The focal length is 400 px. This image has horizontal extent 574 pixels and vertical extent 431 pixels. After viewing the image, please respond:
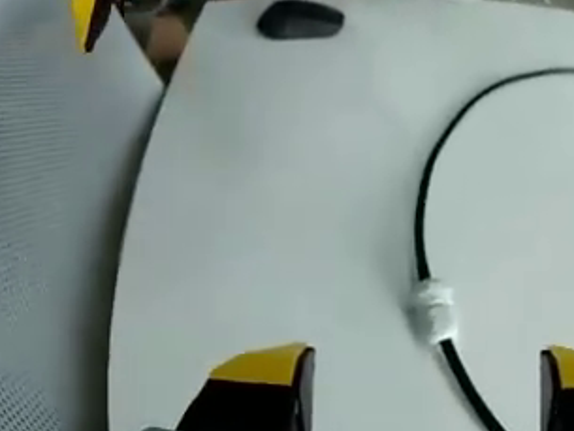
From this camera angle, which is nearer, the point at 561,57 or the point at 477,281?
the point at 477,281

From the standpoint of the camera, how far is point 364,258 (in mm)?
223

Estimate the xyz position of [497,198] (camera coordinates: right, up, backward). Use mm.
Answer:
(141, 9, -243)

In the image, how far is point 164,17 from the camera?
3.567 feet

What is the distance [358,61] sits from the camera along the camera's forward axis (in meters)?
0.371

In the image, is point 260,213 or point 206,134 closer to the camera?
point 260,213

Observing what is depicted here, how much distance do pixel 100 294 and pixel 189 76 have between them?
222mm

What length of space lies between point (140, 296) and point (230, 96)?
0.193 m

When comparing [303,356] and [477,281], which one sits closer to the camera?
[303,356]

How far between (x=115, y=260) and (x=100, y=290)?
2.8 centimetres

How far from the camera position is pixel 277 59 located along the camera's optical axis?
378 millimetres

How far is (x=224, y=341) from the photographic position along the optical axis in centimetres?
19.8

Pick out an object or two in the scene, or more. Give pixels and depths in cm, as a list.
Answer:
- dark computer mouse (298,21): 39.3 cm
- gland (433,309): 18.9 cm

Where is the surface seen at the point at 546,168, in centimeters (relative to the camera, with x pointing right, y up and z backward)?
(19.7, 3.3, -25.7)

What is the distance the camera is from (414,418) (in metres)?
0.162

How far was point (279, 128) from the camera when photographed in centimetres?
30.5

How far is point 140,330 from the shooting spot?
0.204 m

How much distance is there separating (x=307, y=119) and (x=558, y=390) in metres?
0.270
